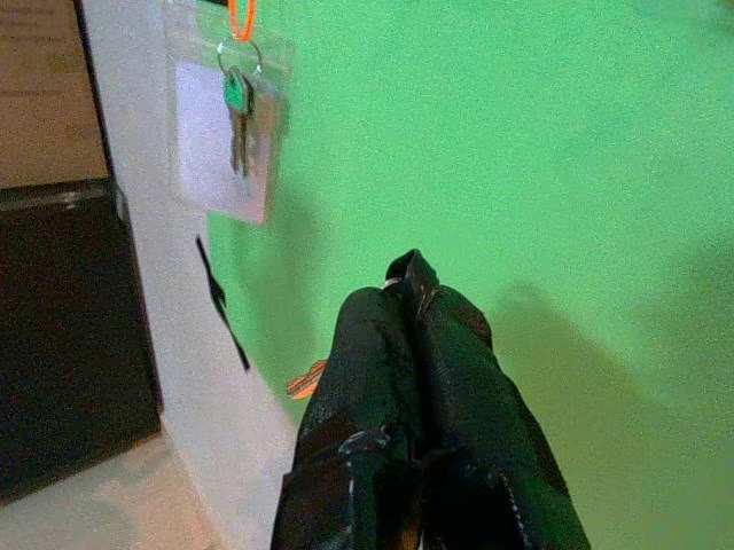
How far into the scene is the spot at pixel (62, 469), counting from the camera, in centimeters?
95.0 cm, roughly.
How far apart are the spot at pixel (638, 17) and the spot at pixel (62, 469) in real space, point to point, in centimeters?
About 118.9 cm.
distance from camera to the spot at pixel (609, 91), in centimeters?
12.2 cm from the camera.
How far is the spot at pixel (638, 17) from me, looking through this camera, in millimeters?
I'd estimate 111 mm.
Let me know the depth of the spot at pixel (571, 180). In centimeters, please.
13.9 cm, roughly.
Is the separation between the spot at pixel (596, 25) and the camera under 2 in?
Nope
